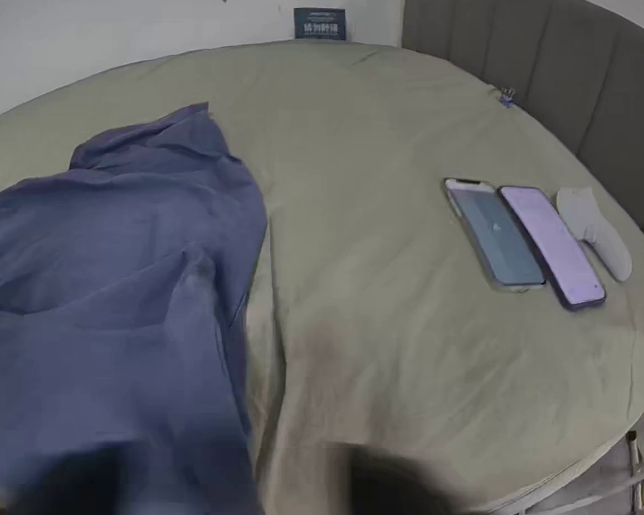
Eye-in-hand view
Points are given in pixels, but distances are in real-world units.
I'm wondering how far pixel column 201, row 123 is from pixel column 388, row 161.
229 mm
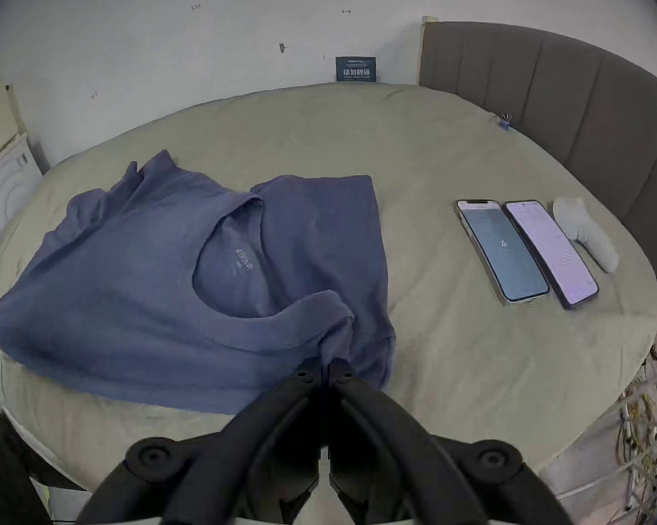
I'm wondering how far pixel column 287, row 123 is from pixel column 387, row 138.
218 mm
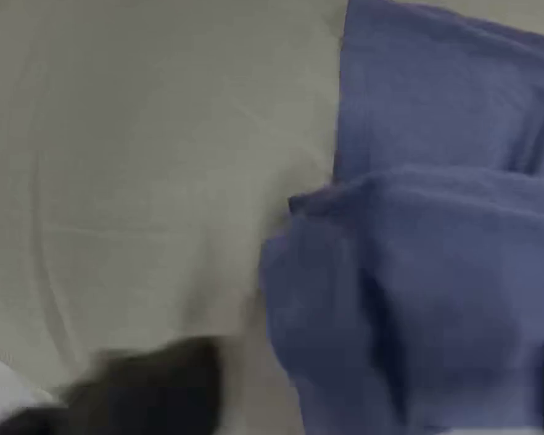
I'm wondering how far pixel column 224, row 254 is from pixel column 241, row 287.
19 mm
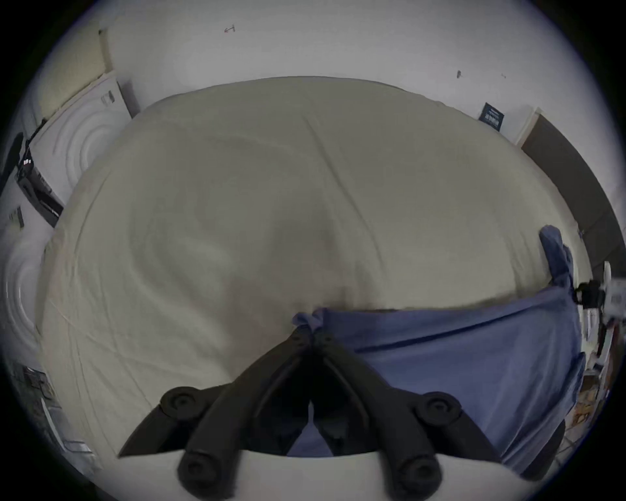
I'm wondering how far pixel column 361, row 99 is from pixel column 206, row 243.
422 mm
